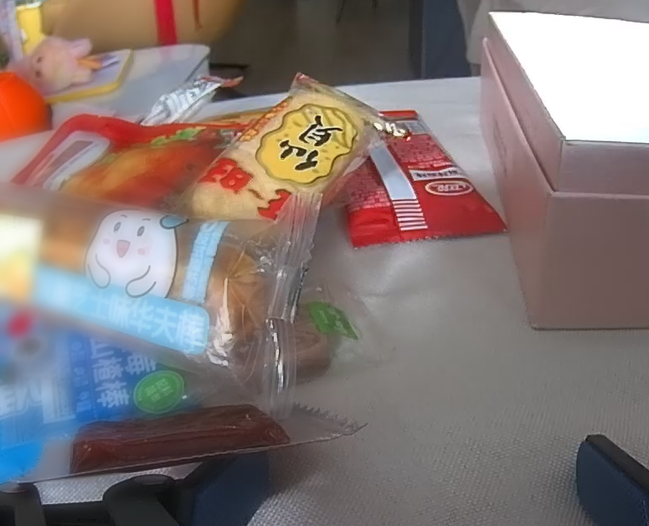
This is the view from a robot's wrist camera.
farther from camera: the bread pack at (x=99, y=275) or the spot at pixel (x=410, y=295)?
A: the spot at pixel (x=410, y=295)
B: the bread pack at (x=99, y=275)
A
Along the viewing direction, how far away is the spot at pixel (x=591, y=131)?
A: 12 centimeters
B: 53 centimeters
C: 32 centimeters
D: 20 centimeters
C
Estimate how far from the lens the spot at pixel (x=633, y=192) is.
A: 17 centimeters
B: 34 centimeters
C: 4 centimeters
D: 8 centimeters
A
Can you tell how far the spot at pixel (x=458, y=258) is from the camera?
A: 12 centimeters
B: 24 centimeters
B
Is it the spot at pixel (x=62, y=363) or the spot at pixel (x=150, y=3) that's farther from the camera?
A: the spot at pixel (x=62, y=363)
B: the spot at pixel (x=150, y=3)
B
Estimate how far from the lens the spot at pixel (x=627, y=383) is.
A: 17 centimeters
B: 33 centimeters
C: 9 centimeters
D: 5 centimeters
A
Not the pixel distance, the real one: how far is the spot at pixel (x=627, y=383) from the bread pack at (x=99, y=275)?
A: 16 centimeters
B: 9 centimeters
A
